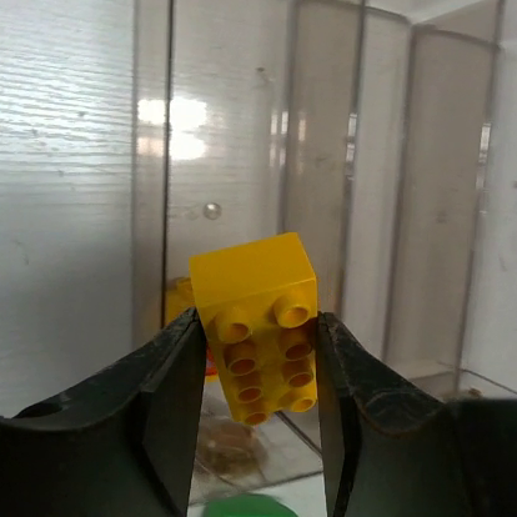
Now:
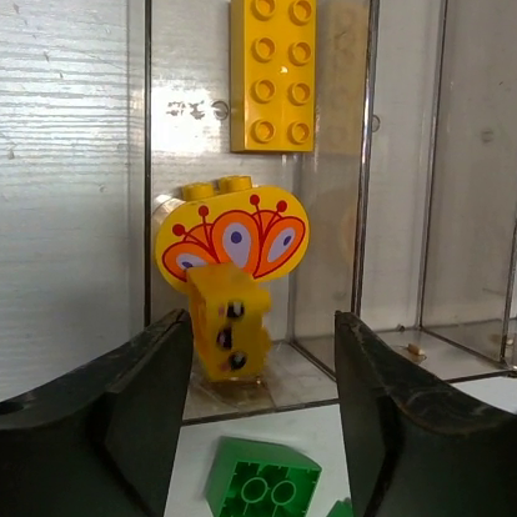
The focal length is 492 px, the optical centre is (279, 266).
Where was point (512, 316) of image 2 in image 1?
[462, 367]
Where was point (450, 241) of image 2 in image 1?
[409, 308]
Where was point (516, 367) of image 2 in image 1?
hidden
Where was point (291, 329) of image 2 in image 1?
hidden
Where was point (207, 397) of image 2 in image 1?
[206, 473]
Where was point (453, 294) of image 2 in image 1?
[412, 353]
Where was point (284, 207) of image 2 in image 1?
hidden
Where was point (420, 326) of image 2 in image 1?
hidden
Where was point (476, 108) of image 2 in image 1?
[432, 193]
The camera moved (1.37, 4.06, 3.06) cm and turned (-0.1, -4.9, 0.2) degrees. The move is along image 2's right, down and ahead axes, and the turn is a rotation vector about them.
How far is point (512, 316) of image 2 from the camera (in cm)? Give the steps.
In image 1: (462, 367)
Lens distortion: small
Corrected for the turn = (462, 367) rotated by (0.1, 4.9, -0.2) degrees = (512, 369)
Disparity in y = 369 - 316 = 53 px
Pixels from centre = 369 - 266 = 103 px
Depth = (focal length × move down - pixels from centre × move ahead) / disparity = (492 × 4.06 - 103 × 3.06) / 53 = (1997.52 - 315.18) / 53 = 1682.34 / 53 = 31.7 cm
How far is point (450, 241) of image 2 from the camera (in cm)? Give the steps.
In image 1: (409, 308)
Lens distortion: small
Corrected for the turn = (409, 308) rotated by (0.1, 4.9, -0.2) degrees = (455, 308)
Disparity in y = 308 - 241 = 67 px
Pixels from centre = 308 - 266 = 42 px
Depth = (focal length × move down - pixels from centre × move ahead) / disparity = (492 × 4.06 - 42 × 3.06) / 67 = (1997.52 - 128.52) / 67 = 1869 / 67 = 27.9 cm
